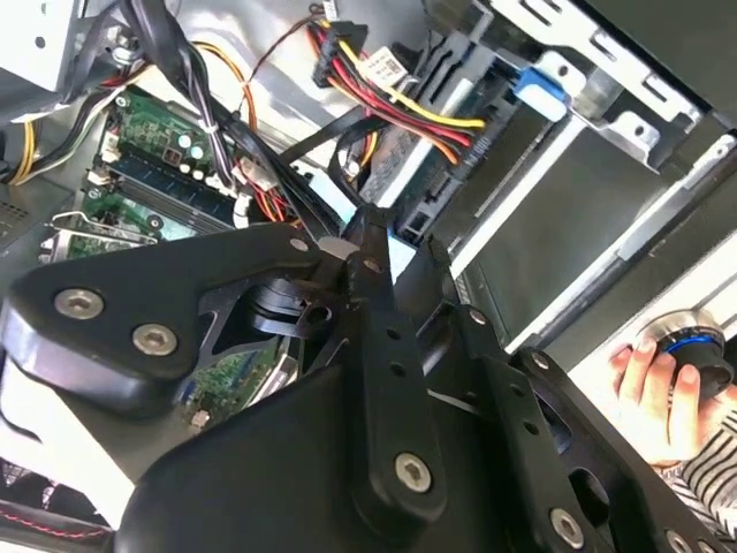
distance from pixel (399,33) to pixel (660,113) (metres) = 0.183
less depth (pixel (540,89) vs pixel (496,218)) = pixel (540,89)
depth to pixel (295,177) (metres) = 0.256
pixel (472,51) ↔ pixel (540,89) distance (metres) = 0.045
